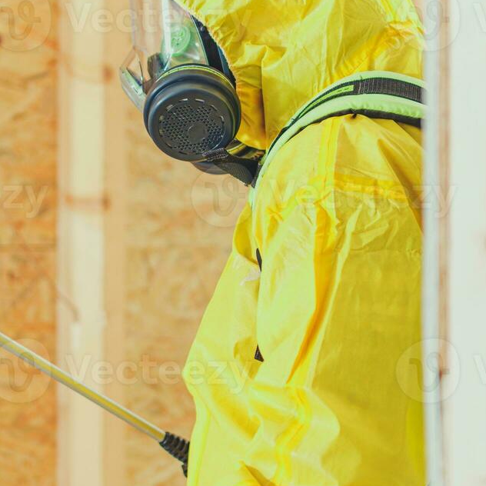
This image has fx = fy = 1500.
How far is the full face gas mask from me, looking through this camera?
1.47 m.
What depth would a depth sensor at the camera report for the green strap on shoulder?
1.37 m.
